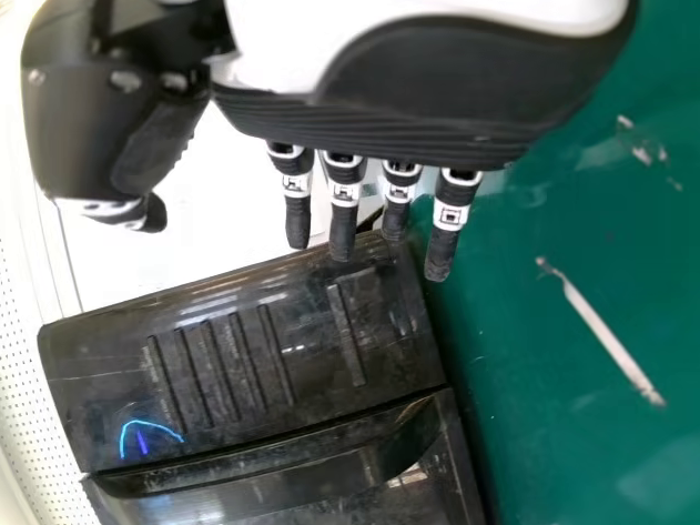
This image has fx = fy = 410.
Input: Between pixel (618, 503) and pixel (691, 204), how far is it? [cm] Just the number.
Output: 13
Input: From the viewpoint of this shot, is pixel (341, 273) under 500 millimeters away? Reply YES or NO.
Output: YES
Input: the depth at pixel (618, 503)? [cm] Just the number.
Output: 12
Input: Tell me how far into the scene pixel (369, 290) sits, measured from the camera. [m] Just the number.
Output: 0.25
